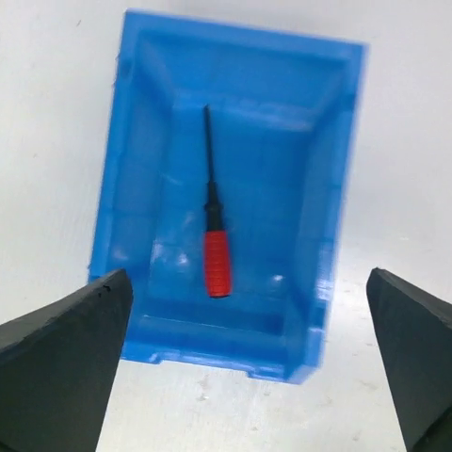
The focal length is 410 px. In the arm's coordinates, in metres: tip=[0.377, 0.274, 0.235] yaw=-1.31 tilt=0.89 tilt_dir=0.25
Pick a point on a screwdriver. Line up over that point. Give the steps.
Screwdriver: at (217, 245)
Spot straight below the gripper: (251, 252)
Gap right in the image: about -0.028 m
Gap up in the image: about 0.007 m
Image right, in the arm's axes = (cos(yaw), sin(yaw)) = (cos(-1.31), sin(-1.31)) = (0.258, -0.966)
Image up, in the arm's axes = (-sin(yaw), cos(yaw)) = (0.966, 0.258)
Move = gap right * image right + gap up * image up = -0.028 * (0.258, -0.966) + 0.007 * (0.966, 0.258) = (0.000, 0.029) m
New position = tip + move = (0.377, 0.274) + (0.000, 0.029) = (0.377, 0.303) m
Length of the move = sqrt(0.000^2 + 0.029^2) = 0.029 m
Lined up before the move (within 0.02 m)? 0.029 >= 0.02, so no
